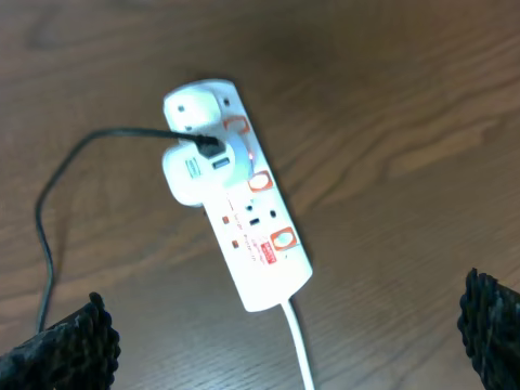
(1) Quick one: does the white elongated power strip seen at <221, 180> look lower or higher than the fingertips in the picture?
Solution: Higher
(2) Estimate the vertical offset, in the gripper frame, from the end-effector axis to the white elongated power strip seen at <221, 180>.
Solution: Down 0.034 m
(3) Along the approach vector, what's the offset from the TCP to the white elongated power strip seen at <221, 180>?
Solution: ~0.183 m
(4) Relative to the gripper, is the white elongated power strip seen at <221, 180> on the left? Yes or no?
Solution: Yes
